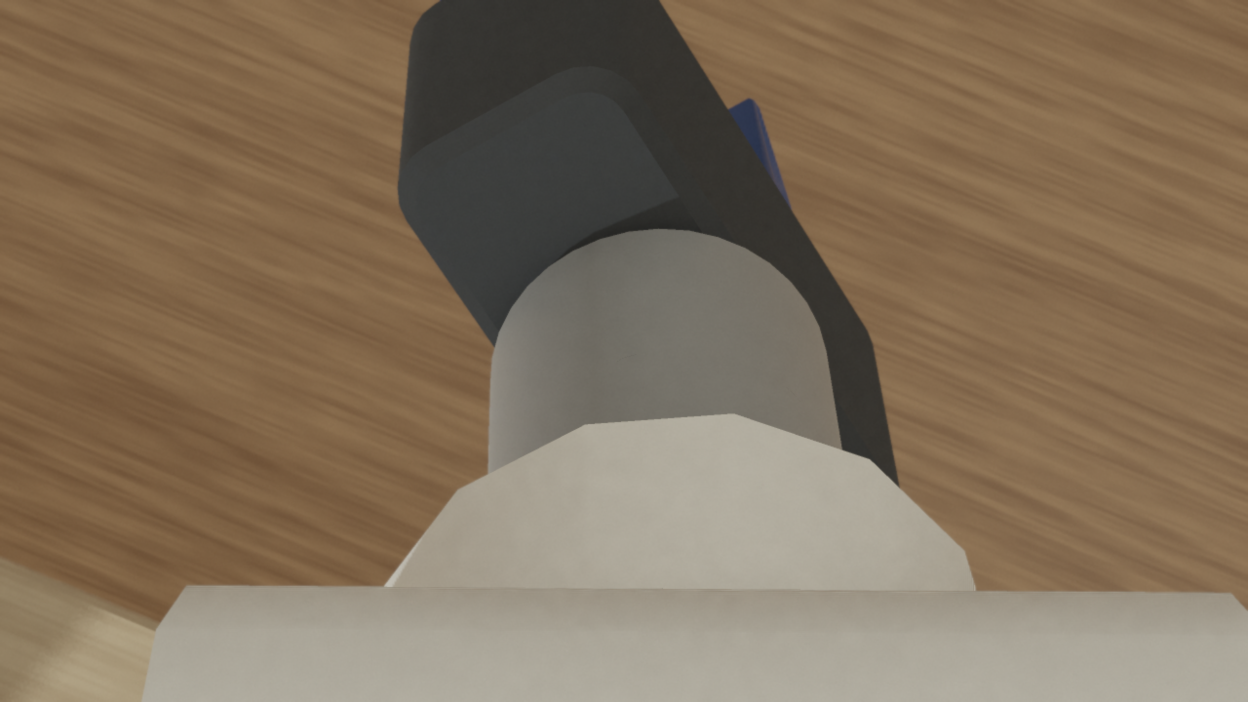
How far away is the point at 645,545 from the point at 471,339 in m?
1.189

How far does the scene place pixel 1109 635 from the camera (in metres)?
0.319

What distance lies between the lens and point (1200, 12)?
1559 millimetres

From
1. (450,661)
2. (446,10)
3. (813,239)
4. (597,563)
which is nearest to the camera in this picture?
(450,661)

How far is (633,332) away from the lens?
42.8 cm

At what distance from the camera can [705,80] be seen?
0.501 meters

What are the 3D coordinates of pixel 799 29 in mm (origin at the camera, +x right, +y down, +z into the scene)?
(82, -150, 1559)

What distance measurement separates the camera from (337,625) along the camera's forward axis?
32.1cm

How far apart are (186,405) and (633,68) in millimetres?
1105

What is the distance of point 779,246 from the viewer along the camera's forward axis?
1.609 ft

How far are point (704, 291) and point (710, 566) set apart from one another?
93mm

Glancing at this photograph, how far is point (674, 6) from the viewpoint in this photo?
1.560 m

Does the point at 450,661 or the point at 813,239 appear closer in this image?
the point at 450,661

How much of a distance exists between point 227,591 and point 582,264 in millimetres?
123

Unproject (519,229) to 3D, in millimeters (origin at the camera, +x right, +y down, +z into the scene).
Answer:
(-14, -17, 456)

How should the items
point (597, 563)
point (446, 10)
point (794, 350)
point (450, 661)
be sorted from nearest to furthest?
point (450, 661) < point (597, 563) < point (794, 350) < point (446, 10)

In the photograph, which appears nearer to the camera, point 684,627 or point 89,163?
point 684,627

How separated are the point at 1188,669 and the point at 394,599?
0.079 meters

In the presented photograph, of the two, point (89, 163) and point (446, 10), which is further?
point (89, 163)

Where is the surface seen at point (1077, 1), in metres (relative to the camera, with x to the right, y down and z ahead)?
(0.212, -0.163, 1.560)

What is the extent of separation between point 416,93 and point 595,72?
3.5cm

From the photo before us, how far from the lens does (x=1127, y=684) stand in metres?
0.312

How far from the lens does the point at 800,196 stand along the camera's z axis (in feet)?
5.085
